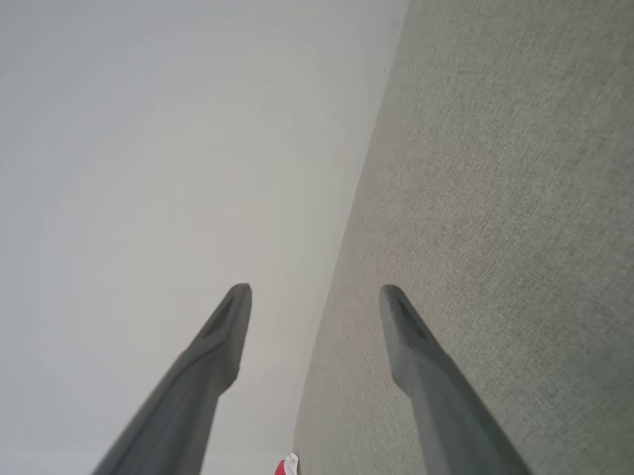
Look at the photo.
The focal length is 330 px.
- Is point (359, 243) nearer the camera than point (450, 130), or is it the reverse?
- Point (450, 130).
- what depth is point (141, 92) at
Report lengths in cm. No need to be exact. Say it as you would aloud.
- Forty-seven centimetres.
- Which one is closer to the lens, point (395, 412) or point (166, 330), in this image?
- Point (395, 412).
